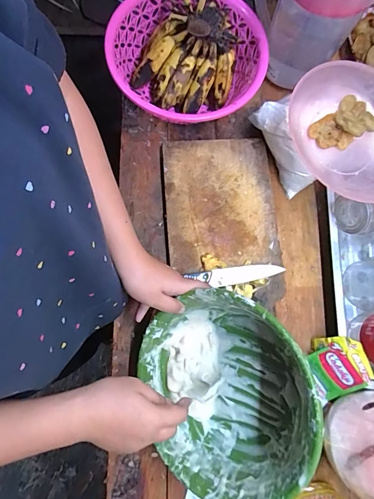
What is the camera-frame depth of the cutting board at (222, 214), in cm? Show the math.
Edges: (223, 139), (223, 265)
Real size across the line of sight ≈ 20.6 cm
Size in the image = 265 − 139 = 126 px
Focal length ≈ 350 px
Depth = focal length × real size ÷ size in the image = 350 × 20.6 ÷ 126 = 57.2 cm
